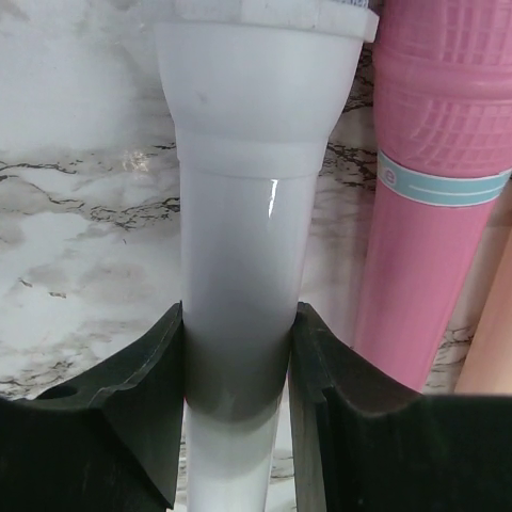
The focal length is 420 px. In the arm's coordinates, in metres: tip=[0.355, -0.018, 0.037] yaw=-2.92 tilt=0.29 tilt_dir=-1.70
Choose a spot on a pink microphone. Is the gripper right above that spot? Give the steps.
Pink microphone: at (472, 72)
Where the gripper would land: (245, 313)
Error right in the picture ≈ 0.049 m
Error up in the picture ≈ 0.083 m
Picture right, in the arm's axes = (cos(yaw), sin(yaw)) = (cos(-2.92), sin(-2.92)) = (-0.976, -0.220)
Picture up, in the arm's axes = (-sin(yaw), cos(yaw)) = (0.220, -0.976)
Move = error right × picture right + error up × picture up = 0.049 × (-0.976, -0.220) + 0.083 × (0.220, -0.976) = (-0.030, -0.092) m
Goal = tip + move = (0.355, -0.018) + (-0.030, -0.092) = (0.325, -0.110) m
Distance to move = √((-0.030)² + (-0.092)²) = 0.097 m
Lined up (within 0.02 m)? 0.097 ≥ 0.02, so no
